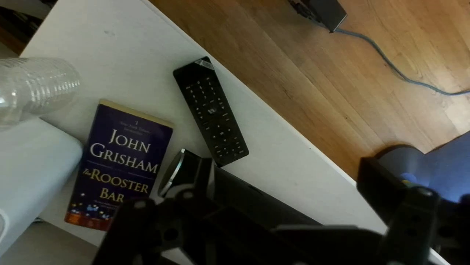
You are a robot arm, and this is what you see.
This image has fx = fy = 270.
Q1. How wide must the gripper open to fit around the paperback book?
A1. 10.5cm

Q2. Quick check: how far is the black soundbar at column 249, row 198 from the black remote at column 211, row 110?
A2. 14.8cm

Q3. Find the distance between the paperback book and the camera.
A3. 38.6cm

